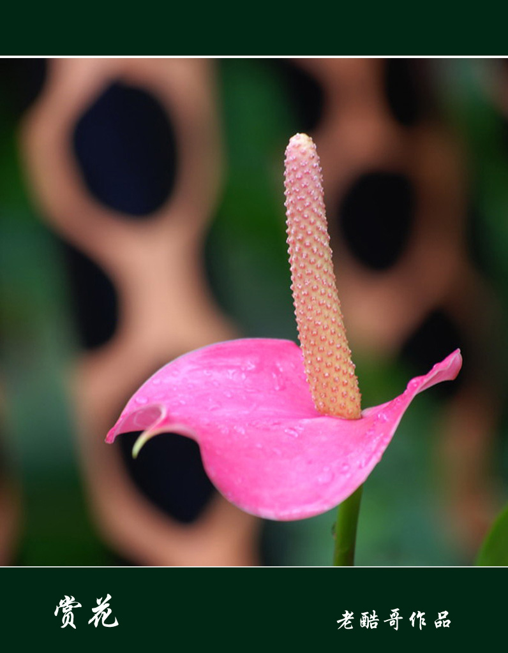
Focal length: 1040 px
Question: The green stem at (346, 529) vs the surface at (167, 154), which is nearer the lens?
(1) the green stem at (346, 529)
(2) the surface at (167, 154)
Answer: (1)

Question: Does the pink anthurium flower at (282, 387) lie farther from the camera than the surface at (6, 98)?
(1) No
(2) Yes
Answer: (1)

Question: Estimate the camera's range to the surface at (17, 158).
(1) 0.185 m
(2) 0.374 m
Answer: (2)

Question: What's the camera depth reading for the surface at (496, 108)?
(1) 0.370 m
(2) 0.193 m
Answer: (1)

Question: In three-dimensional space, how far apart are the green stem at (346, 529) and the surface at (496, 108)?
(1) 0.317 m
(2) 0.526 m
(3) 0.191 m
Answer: (3)

